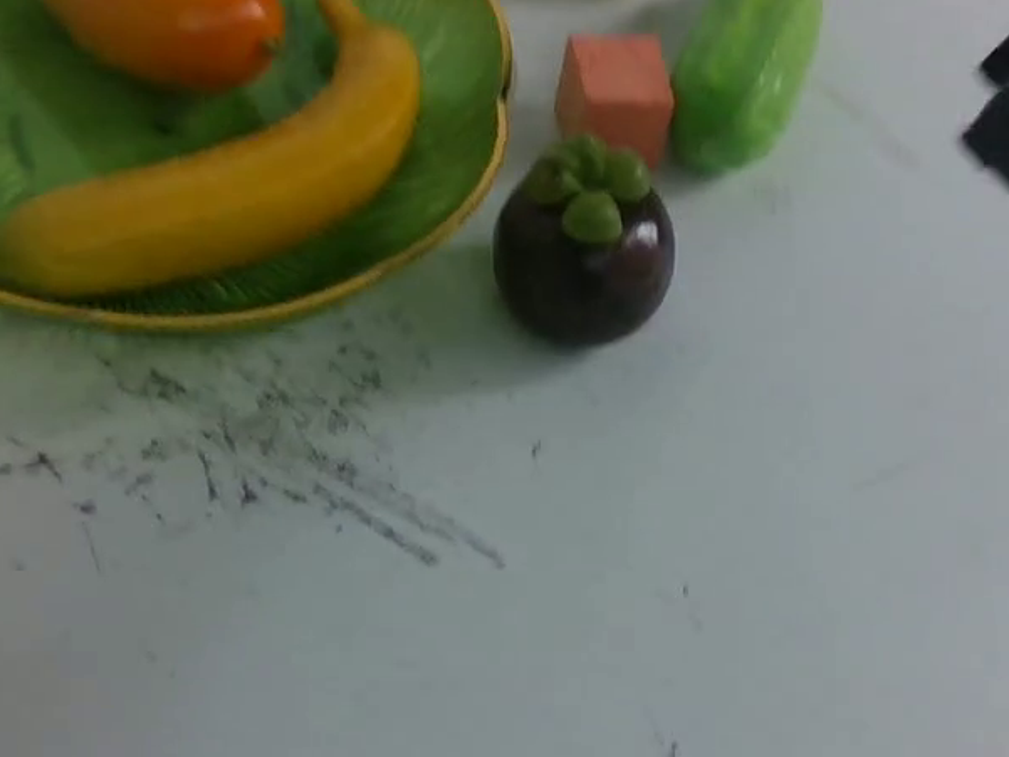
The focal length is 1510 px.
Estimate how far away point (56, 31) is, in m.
0.525
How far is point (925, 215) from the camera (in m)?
0.570
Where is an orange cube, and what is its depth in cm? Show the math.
Location: (613, 89)
Edge pixels: (561, 83), (673, 105)
Apparent size = sqrt((673 - 561)^2 + (105 - 83)^2) = 114 px
Actual size ≈ 4.0 cm
Distance = focal length * actual size / apparent size = 1510 * 4.0 / 114 = 53.0 cm
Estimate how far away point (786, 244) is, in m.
0.548
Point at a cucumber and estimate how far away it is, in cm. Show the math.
Location: (747, 56)
Edge pixels: (691, 35), (805, 80)
Apparent size = sqrt((805 - 691)^2 + (80 - 35)^2) = 123 px
Actual size ≈ 4.4 cm
Distance = focal length * actual size / apparent size = 1510 * 4.4 / 123 = 54.0 cm
